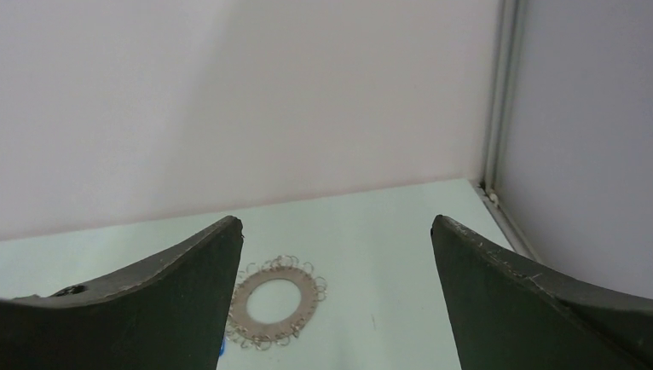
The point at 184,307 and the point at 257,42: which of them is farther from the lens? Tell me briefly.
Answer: It's the point at 257,42.
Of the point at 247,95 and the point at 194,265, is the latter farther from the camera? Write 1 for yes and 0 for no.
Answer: 0
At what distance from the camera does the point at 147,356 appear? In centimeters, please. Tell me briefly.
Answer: It's 7.7 cm away.
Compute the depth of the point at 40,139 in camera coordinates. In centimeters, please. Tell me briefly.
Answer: 68.9 cm.
